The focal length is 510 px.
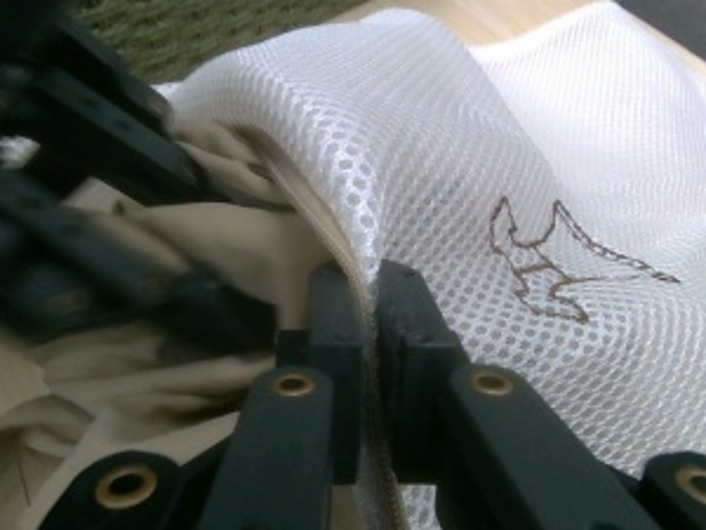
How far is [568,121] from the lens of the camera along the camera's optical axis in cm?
33.5

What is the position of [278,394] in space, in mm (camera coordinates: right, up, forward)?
(-10, -17, 67)

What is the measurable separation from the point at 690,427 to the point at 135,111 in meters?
0.22

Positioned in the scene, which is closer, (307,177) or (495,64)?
(307,177)

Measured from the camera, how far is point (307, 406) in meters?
0.07

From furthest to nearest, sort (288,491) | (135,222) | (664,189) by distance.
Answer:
(664,189)
(135,222)
(288,491)

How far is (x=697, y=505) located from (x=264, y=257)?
3.54 inches

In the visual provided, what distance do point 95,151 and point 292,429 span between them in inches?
4.34

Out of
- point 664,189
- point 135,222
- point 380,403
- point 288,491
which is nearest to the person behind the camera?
point 288,491

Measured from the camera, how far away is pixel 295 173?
4.30 inches

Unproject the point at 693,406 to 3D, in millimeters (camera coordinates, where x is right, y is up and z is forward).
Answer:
(128, -54, 203)

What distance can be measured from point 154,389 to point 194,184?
5.5 centimetres

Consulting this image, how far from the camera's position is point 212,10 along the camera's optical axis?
28.7cm

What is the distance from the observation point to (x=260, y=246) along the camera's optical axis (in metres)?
0.12

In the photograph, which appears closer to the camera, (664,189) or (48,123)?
(48,123)

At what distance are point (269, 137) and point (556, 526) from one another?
0.304 feet

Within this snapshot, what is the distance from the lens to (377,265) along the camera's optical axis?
100 millimetres

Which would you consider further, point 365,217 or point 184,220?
point 184,220

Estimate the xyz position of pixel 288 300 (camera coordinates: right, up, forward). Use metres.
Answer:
(-0.016, -0.008, 0.122)

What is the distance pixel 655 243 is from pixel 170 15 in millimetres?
288

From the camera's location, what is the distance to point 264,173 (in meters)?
0.12

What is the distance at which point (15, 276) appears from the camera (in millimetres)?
98

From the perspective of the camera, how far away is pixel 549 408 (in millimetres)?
66
